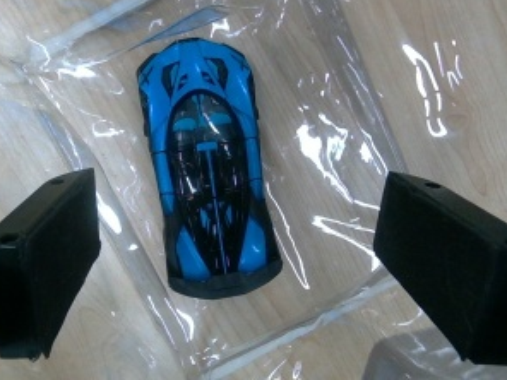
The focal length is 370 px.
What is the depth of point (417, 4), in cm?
24.1
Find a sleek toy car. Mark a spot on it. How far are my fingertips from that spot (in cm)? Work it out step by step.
Where the fingertips would meet: at (229, 196), depth ≈ 11.2 cm
Sleek toy car: at (209, 166), depth ≈ 21.6 cm
Forward = object depth - fingertip depth = 21.6 - 11.2 = 10.4 cm
Right of the fingertips ≈ -0.3 cm
Down from the fingertips ≈ -1.1 cm
Distance = sqrt(forward^2 + right^2 + down^2) = sqrt(10.4^2 + (-0.3)^2 + (-1.1)^2) = 10.5 cm
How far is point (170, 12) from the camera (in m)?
0.23
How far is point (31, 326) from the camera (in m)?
0.07
